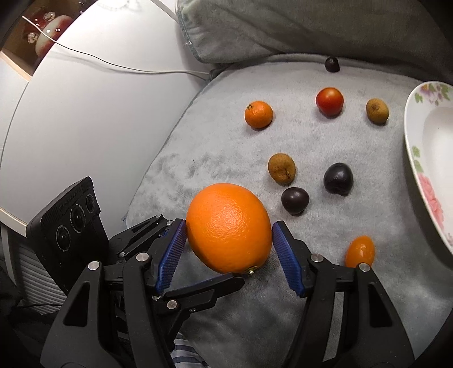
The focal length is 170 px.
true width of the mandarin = 0.04 m
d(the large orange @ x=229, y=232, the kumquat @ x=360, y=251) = 0.09 m
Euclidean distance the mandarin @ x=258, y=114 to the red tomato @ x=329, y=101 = 0.09 m
